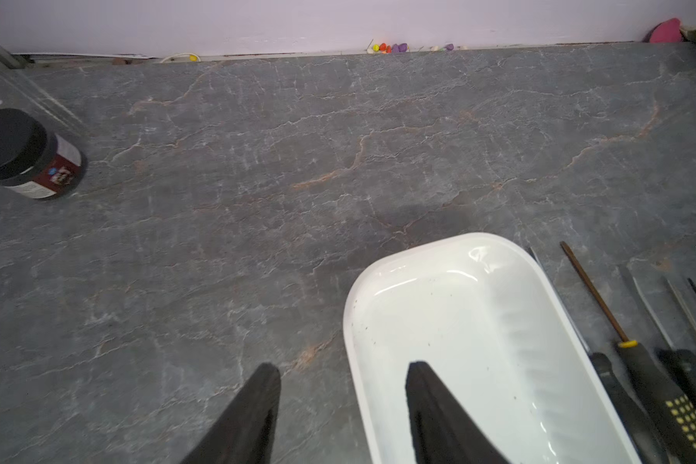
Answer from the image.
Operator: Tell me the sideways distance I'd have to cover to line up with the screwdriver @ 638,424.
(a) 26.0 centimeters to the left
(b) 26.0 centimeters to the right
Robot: b
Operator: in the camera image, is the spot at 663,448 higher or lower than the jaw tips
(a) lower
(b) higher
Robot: a
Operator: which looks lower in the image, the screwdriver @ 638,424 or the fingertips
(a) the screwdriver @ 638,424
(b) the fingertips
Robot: a
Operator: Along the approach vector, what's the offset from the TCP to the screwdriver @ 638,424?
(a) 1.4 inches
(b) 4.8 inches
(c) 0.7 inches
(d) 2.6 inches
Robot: d
